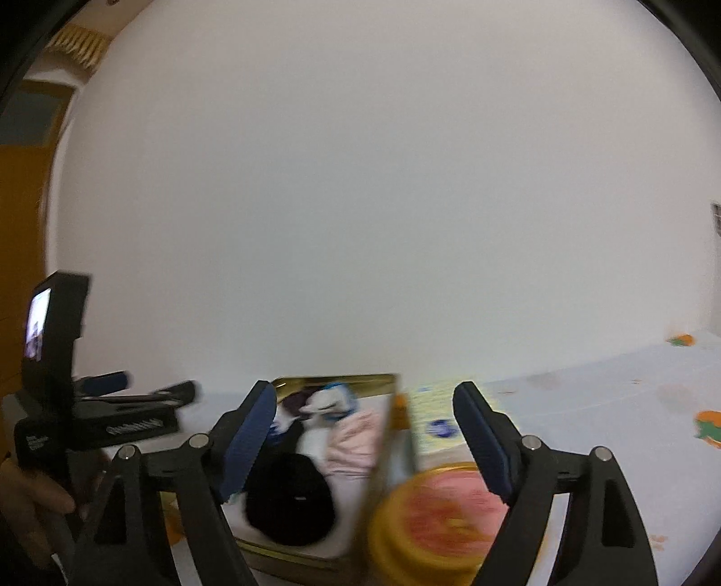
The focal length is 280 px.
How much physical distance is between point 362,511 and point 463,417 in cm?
11.7

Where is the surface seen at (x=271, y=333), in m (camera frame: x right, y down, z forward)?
(-0.124, 0.035, 0.362)

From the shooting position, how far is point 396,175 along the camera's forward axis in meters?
0.299

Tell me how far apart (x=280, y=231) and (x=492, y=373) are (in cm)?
32.5

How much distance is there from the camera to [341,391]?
0.306m

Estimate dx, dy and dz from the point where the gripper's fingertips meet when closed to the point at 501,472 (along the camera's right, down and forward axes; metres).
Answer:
(0.040, 0.013, -0.064)

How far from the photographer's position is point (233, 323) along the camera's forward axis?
37.1cm

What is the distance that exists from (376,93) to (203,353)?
17.86 inches

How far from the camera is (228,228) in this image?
34.8 cm

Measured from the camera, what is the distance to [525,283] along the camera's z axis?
29.3 cm

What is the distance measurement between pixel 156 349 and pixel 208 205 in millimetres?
288

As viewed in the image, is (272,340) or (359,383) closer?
(359,383)

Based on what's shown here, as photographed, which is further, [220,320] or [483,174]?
[220,320]

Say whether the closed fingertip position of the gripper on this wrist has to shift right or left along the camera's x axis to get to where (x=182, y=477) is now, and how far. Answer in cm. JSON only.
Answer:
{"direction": "left", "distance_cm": 4.9}

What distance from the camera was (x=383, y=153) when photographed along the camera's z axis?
29.6cm

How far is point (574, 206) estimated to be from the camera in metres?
0.261

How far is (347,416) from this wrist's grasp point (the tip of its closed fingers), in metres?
0.150

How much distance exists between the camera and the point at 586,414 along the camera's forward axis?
19.4 cm

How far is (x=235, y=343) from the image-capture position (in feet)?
1.232

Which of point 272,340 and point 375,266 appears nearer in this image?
point 375,266

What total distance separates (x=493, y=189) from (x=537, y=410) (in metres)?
0.251

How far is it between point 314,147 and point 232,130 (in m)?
0.145

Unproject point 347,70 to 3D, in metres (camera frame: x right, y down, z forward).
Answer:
(-0.021, -0.318, 0.274)

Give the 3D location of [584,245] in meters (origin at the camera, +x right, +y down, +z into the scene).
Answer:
(0.285, -0.079, 0.267)

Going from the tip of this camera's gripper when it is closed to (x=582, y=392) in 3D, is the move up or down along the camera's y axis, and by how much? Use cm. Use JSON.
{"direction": "down", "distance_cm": 6.0}
